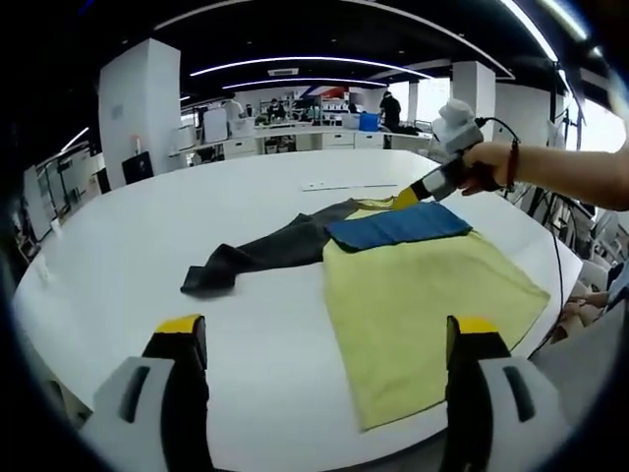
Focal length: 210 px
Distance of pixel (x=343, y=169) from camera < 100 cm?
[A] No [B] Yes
B
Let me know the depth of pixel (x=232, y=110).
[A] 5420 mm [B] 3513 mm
B
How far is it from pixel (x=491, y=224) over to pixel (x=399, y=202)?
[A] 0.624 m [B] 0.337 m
B
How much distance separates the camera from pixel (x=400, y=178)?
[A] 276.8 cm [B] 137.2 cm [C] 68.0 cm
C
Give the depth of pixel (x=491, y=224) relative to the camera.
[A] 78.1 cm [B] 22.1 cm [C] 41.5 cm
C
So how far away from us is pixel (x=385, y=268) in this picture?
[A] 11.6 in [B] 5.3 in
A
